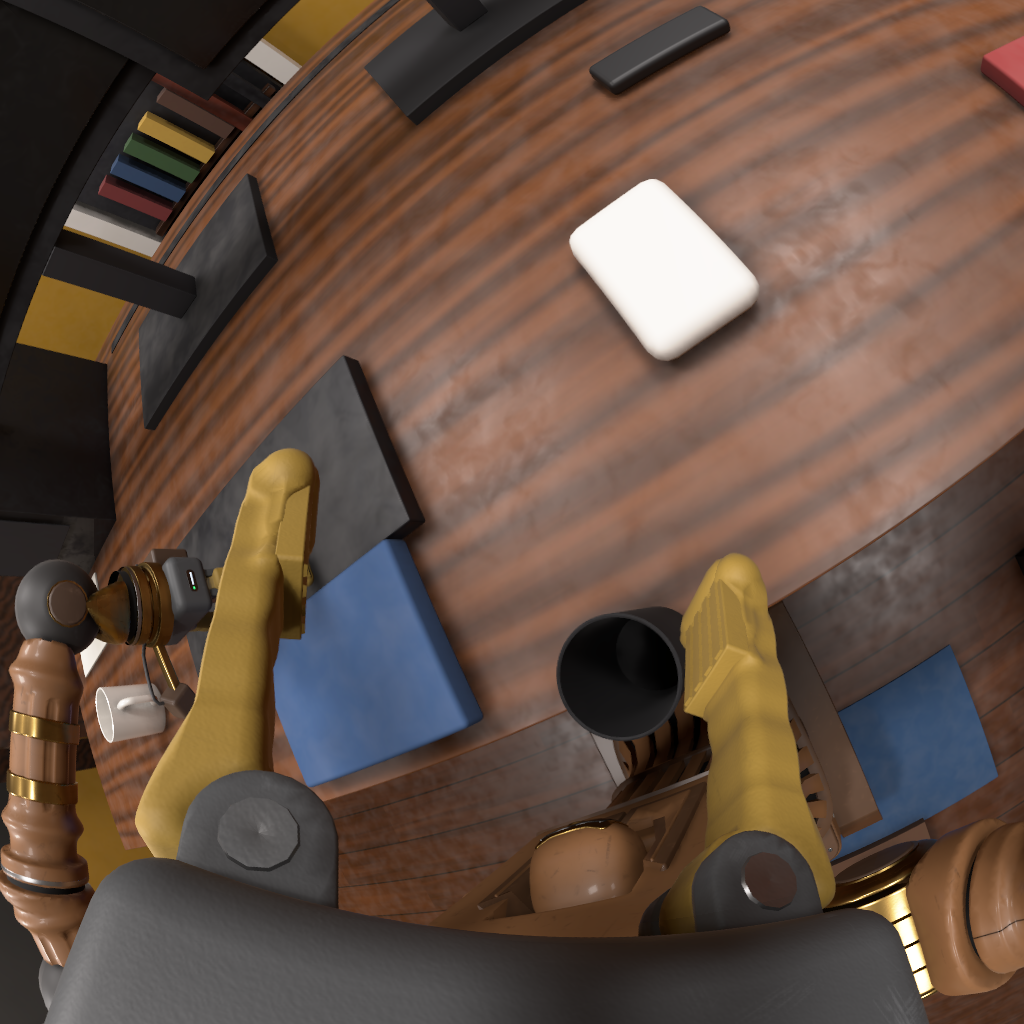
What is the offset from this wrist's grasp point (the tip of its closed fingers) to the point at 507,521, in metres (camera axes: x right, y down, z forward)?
(-0.004, -0.003, 0.255)

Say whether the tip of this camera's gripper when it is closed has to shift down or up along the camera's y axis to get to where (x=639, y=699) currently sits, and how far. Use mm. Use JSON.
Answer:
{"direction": "down", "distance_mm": 104}

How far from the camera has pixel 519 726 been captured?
1.223 ft

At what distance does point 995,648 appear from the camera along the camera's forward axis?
0.735 metres

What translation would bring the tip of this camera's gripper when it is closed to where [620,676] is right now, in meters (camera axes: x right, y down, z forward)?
(0.069, 0.096, 0.189)

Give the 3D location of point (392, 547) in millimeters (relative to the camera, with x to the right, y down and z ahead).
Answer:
(-94, 28, 412)

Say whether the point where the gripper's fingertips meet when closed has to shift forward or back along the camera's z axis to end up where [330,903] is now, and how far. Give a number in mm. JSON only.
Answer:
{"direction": "back", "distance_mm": 94}

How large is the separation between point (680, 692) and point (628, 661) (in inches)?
3.75

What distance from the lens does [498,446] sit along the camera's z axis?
1.308 feet

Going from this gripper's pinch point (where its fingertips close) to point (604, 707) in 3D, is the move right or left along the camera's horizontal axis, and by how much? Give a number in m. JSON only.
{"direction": "right", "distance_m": 0.051}

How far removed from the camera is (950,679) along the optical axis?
77.1 centimetres

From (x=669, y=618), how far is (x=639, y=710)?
0.056 metres

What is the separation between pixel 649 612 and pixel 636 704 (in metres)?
0.062

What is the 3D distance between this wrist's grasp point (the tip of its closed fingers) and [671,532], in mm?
221

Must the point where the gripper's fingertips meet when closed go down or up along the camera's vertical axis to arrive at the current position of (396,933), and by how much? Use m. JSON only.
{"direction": "down", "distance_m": 0.025}

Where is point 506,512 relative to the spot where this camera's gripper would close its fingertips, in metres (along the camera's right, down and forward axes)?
(-0.005, -0.009, 0.256)

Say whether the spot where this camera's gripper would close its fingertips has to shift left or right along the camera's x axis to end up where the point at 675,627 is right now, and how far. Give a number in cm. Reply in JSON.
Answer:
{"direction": "right", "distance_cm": 8.7}

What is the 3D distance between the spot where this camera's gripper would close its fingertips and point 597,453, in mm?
237

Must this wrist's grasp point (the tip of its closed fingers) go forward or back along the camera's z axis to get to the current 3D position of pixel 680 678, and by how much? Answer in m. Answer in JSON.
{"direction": "forward", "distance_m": 0.100}

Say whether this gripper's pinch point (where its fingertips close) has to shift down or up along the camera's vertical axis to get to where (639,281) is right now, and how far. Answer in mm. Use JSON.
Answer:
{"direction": "up", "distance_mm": 161}
